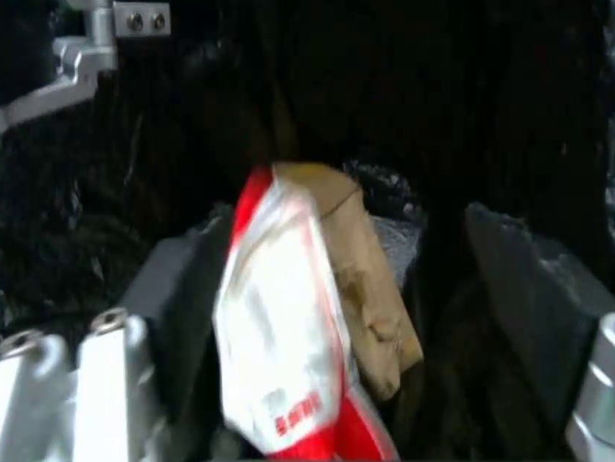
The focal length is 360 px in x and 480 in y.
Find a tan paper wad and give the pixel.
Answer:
(367, 287)

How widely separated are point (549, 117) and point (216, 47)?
17.3 centimetres

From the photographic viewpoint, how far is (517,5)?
0.538 ft

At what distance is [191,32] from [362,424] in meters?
0.176

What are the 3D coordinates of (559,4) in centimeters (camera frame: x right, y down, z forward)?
(11.0, -7.4, 15.1)

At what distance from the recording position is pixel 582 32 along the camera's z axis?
14.8cm

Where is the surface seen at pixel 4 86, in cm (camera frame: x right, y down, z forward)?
(-9.5, -3.4, 11.7)

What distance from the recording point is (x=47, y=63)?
129 mm

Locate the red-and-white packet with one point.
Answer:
(286, 324)

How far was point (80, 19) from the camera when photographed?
0.453 ft

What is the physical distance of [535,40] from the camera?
16.4cm

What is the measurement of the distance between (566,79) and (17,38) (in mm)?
217

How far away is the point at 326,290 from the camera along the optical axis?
21.1 centimetres

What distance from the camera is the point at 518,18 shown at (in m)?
0.166

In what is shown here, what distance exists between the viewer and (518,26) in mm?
168
